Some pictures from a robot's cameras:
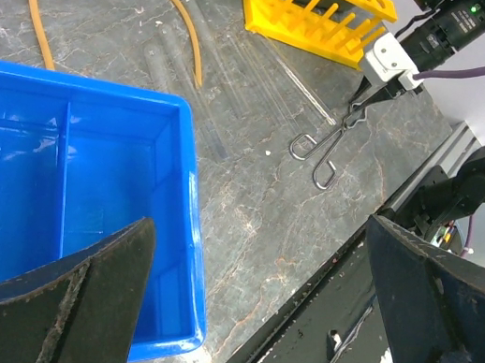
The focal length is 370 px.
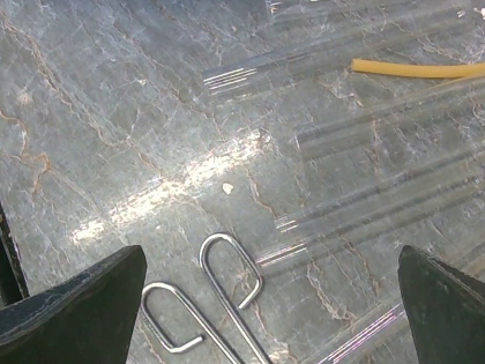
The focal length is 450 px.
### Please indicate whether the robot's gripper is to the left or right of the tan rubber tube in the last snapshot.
left

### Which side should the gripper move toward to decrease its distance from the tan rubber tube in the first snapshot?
left

